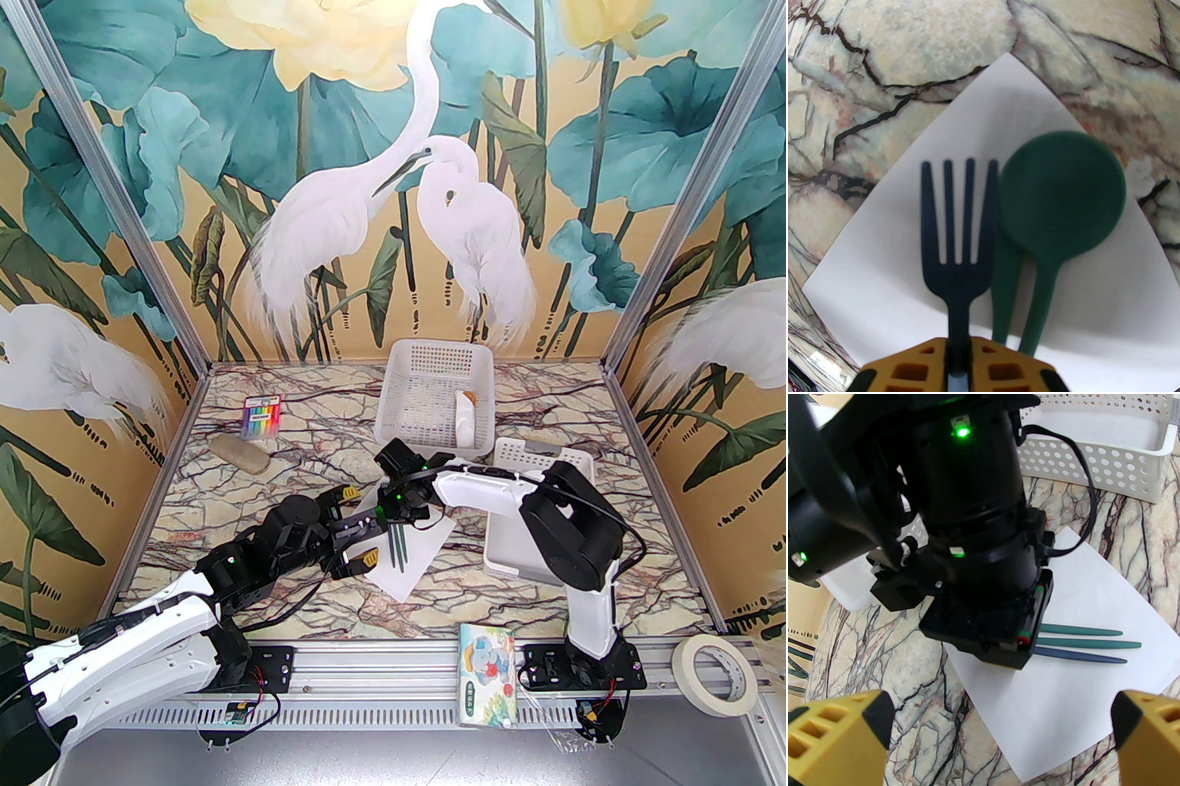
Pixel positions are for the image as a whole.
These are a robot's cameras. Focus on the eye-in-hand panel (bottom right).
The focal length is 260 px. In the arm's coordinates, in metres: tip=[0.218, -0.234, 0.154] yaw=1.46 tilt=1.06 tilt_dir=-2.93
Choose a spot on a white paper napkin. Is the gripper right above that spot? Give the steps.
White paper napkin: pixel (1086, 696)
Spot straight below the gripper: (1070, 701)
Gap right in the picture ~ 0.016 m
Gap up in the picture ~ 0.002 m
Picture right, in the arm's axes = (cos(yaw), sin(yaw)) = (cos(1.46), sin(1.46)) = (0.111, 0.994)
Picture up, in the arm's axes = (-sin(yaw), cos(yaw)) = (-0.994, 0.111)
Move = gap right * picture right + gap up * picture up = 0.016 * (0.111, 0.994) + 0.002 * (-0.994, 0.111) = (0.000, 0.016) m
Target = tip + move = (0.218, -0.234) + (0.000, 0.016) = (0.218, -0.218) m
Distance to move = sqrt(0.000**2 + 0.016**2) = 0.016 m
Lined up (within 0.02 m)? 0.016 < 0.02, so yes
